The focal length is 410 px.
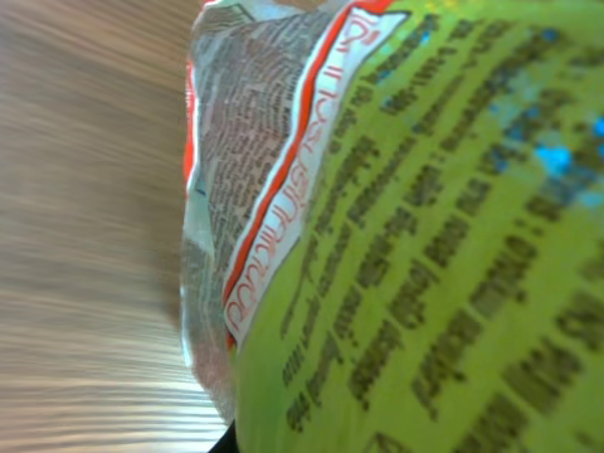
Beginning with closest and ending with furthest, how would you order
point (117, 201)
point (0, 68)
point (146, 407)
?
point (0, 68), point (117, 201), point (146, 407)

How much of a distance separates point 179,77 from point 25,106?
0.164ft

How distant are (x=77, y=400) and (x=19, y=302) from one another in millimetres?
48

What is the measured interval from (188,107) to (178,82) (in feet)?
0.042

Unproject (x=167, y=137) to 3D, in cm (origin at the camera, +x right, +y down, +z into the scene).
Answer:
(-5.0, -3.3, 15.4)

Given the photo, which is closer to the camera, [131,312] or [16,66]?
[16,66]

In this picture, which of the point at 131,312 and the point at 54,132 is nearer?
the point at 54,132

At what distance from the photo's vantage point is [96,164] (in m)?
0.146

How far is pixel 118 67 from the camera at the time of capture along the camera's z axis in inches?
5.56

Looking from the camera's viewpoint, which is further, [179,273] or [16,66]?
[179,273]

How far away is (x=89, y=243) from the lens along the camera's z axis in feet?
0.497

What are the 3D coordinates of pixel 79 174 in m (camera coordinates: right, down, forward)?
(-0.077, -0.018, 0.144)

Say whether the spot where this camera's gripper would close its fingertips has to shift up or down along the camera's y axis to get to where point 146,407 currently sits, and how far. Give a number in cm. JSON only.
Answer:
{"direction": "down", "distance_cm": 4.4}

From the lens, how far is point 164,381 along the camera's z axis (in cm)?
17.9

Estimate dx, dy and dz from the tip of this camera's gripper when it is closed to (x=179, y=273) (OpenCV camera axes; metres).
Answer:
(-0.053, -0.015, 0.075)

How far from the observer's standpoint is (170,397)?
0.599 ft

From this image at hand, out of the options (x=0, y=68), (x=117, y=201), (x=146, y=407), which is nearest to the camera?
(x=0, y=68)

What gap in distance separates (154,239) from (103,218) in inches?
0.77

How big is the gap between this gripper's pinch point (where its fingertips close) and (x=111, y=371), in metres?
0.111

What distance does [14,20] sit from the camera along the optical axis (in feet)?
0.412

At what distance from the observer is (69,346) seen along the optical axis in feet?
0.517

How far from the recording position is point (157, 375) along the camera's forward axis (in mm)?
177

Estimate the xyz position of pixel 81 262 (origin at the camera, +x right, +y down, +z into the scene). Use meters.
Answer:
(-0.081, 0.013, 0.152)

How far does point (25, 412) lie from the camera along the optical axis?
6.17 inches

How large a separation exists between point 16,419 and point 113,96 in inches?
4.96

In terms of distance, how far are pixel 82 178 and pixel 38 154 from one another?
0.049ft
